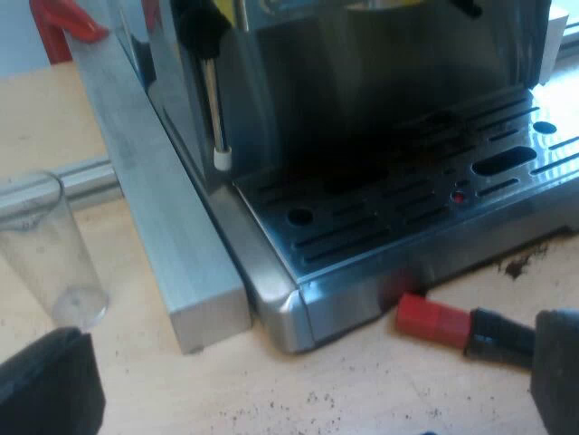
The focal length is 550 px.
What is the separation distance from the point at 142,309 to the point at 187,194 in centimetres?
9.2

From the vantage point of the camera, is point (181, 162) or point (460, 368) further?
point (181, 162)

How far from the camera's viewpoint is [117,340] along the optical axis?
15.37 inches

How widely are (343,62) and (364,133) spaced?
0.07 meters

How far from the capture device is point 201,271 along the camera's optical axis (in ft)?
1.19

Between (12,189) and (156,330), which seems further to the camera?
(156,330)

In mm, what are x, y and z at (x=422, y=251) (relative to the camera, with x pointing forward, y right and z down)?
(371, 85, 14)

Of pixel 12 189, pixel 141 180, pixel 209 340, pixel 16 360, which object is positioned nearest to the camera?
pixel 16 360

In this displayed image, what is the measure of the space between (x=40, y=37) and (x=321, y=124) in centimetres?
45.5

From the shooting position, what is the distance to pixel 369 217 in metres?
0.39

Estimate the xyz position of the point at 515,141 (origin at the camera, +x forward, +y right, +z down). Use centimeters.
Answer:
(44.2, 17.4, -7.2)

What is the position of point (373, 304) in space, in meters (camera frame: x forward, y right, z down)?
(0.374, 0.052, 0.050)

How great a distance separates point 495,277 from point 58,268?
0.31 meters

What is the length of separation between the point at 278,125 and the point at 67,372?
323mm

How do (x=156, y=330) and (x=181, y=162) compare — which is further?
(x=181, y=162)

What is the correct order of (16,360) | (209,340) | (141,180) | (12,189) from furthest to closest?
1. (141,180)
2. (209,340)
3. (12,189)
4. (16,360)

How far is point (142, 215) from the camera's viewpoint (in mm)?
401

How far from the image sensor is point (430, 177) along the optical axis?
41.6cm

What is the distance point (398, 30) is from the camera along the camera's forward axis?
15.83 inches

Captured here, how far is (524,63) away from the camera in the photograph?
1.582 feet

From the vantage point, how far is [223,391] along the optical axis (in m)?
0.36

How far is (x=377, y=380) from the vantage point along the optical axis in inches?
14.26

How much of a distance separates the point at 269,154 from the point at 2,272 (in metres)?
0.23
